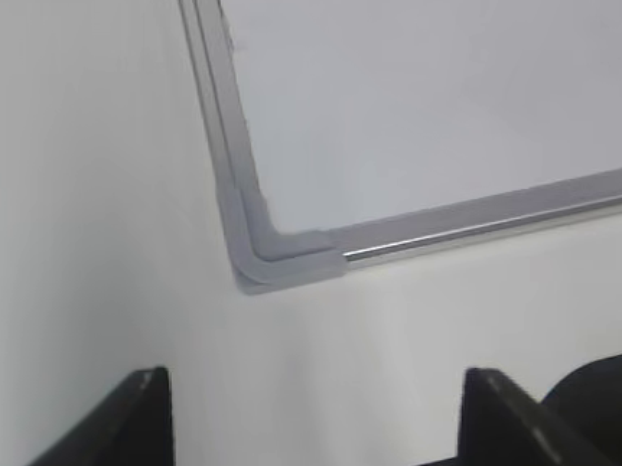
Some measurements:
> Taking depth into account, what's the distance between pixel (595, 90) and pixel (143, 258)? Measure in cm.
22.1cm
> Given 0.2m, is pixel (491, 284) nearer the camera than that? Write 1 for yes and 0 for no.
0
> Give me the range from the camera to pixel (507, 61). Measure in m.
0.338m
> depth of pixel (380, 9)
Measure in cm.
34.5cm
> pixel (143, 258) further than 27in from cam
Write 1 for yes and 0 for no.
0
